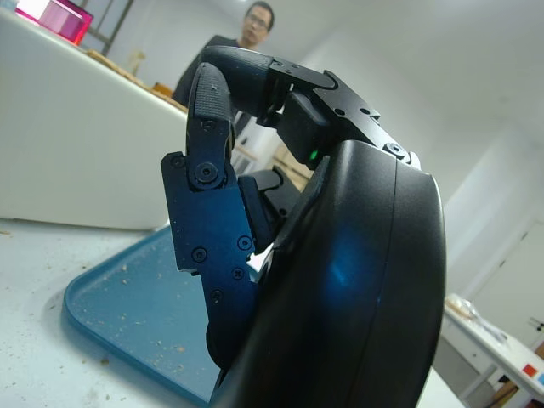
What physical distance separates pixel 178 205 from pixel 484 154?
374.9cm

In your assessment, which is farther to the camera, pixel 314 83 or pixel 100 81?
pixel 100 81

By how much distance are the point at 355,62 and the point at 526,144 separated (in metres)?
2.19

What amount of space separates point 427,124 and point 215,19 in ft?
8.78

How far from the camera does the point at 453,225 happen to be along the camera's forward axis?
298.2cm

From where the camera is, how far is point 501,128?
109.45 inches

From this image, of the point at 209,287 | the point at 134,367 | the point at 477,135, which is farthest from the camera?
the point at 477,135

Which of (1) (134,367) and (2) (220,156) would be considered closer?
(2) (220,156)

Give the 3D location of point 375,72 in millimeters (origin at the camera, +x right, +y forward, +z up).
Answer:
(1278, 2901, 1447)

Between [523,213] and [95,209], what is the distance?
4270 millimetres

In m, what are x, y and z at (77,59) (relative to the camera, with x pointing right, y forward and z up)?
(-0.147, 0.200, 0.111)

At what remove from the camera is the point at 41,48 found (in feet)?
0.59

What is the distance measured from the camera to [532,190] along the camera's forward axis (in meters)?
2.94

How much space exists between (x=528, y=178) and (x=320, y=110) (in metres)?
4.20

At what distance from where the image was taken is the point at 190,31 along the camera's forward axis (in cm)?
267.8

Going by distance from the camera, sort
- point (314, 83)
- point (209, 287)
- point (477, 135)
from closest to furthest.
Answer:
1. point (209, 287)
2. point (314, 83)
3. point (477, 135)

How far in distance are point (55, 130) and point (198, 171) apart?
8.63 inches

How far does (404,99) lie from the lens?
116.91 inches

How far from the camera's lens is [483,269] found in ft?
10.12

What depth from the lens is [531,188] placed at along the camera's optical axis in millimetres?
2939

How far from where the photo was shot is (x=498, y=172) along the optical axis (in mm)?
2884

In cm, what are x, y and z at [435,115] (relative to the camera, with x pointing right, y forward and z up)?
(204.5, 301.1, 100.2)

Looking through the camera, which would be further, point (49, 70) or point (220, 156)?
point (49, 70)
